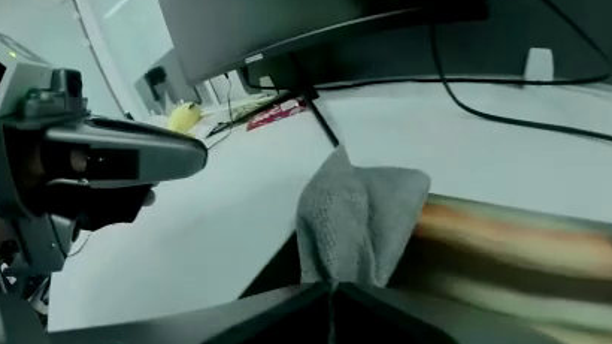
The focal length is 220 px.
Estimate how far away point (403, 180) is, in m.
0.160
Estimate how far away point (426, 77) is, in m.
0.355
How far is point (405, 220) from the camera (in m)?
0.143
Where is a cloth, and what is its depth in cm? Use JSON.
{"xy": [357, 214], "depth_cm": 14.4}
